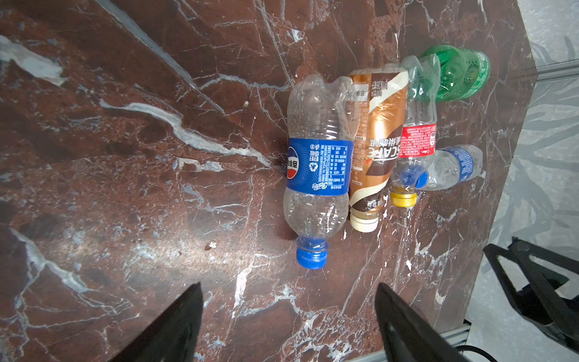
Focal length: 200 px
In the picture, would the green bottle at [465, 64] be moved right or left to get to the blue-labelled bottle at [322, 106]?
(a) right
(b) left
b
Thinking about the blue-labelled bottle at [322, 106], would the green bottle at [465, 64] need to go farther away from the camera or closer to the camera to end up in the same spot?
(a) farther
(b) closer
b
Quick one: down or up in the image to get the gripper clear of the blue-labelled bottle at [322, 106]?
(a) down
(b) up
a
